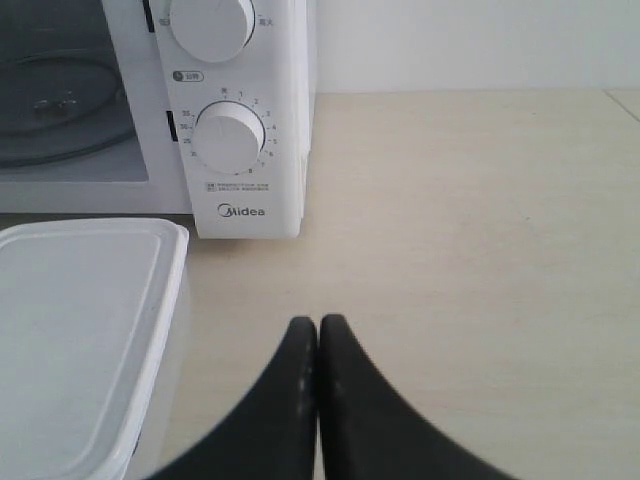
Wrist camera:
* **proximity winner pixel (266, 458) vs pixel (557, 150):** Pixel (266, 458)
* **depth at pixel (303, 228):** 43.1 cm
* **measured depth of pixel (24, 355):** 24.2 cm
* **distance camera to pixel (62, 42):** 62.3 cm
